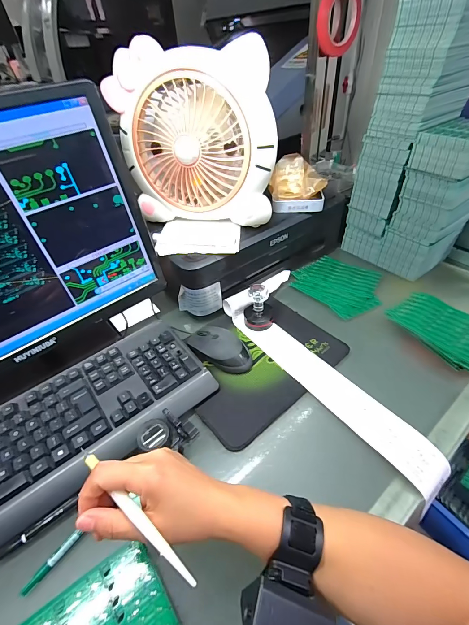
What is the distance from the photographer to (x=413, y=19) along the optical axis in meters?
0.42

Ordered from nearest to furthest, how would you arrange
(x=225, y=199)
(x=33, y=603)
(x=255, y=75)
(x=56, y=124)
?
1. (x=33, y=603)
2. (x=56, y=124)
3. (x=255, y=75)
4. (x=225, y=199)

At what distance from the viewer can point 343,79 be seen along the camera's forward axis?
1.53 metres

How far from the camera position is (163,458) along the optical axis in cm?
25.9

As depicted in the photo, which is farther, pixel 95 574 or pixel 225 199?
pixel 225 199

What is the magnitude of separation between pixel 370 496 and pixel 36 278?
49.5cm

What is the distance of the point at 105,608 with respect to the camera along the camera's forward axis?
0.28m

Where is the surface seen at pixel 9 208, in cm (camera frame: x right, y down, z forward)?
(-26.9, -12.4, 35.9)

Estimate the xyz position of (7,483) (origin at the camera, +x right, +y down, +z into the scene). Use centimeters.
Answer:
(-26.1, 19.6, 34.5)

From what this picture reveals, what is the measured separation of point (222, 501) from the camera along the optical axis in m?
0.26

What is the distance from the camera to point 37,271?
1.318 feet

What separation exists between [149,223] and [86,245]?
0.19m

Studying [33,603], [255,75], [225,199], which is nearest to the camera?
[33,603]

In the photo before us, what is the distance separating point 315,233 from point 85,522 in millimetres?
584

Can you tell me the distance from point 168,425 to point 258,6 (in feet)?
8.78

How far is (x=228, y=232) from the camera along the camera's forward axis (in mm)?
544

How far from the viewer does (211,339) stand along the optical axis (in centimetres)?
48.0

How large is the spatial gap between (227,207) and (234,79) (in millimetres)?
178

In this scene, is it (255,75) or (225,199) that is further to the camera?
(225,199)

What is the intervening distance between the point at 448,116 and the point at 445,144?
9.3 centimetres

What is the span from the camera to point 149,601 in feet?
0.91

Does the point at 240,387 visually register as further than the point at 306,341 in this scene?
No

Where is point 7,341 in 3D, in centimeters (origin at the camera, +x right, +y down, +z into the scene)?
(-31.1, 4.0, 41.2)
